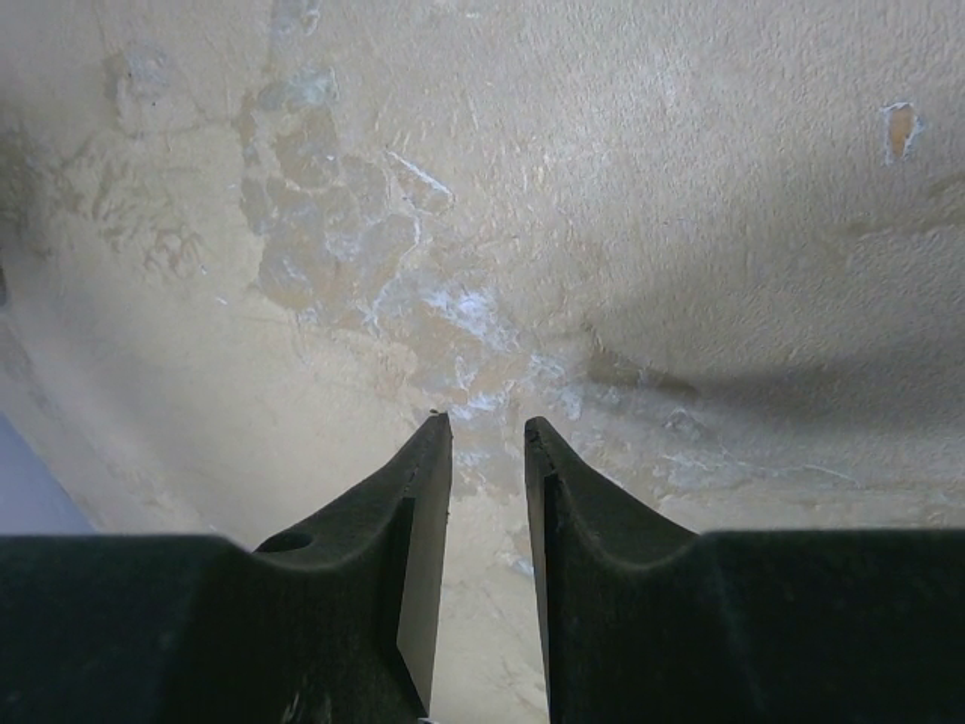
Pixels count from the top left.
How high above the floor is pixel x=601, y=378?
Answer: roughly 0.0 centimetres
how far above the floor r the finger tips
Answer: roughly 2.5 centimetres
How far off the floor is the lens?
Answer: roughly 12.1 centimetres
